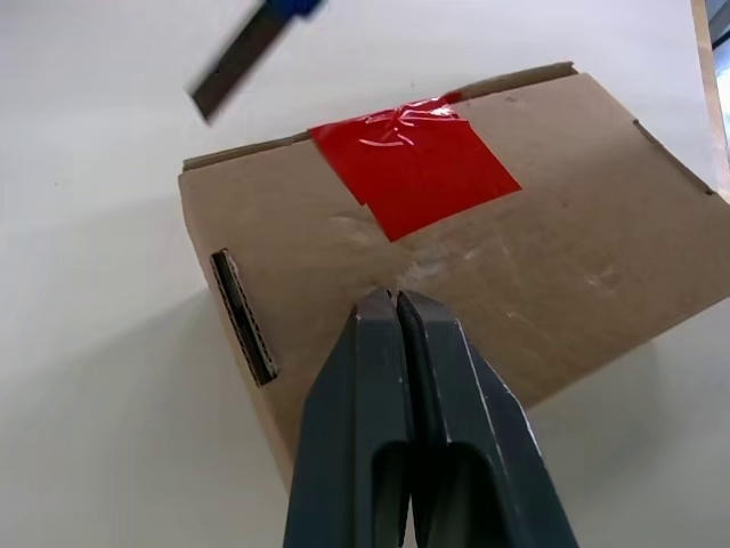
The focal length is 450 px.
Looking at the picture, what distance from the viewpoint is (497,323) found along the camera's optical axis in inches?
4.22

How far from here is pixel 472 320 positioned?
107 mm

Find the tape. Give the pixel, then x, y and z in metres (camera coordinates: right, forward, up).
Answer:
(413, 167), at (0.014, 0.130, 0.031)

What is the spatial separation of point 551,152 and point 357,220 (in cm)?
6.7

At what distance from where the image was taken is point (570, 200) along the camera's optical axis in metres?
0.129

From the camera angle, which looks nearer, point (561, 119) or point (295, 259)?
point (295, 259)

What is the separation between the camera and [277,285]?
0.106 metres

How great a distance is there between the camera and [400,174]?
0.128 m

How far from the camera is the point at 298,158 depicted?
127mm

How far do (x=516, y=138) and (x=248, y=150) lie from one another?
8.1cm

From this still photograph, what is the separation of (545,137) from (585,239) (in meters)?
0.038

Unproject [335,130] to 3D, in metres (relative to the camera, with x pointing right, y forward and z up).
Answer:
(-0.009, 0.134, 0.043)

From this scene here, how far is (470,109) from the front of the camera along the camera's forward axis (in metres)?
0.144

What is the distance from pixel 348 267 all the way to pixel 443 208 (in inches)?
1.29

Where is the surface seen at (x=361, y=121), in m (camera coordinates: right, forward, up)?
(-0.001, 0.137, 0.047)

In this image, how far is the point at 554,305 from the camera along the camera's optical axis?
0.364 ft

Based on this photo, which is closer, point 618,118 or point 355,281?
point 355,281
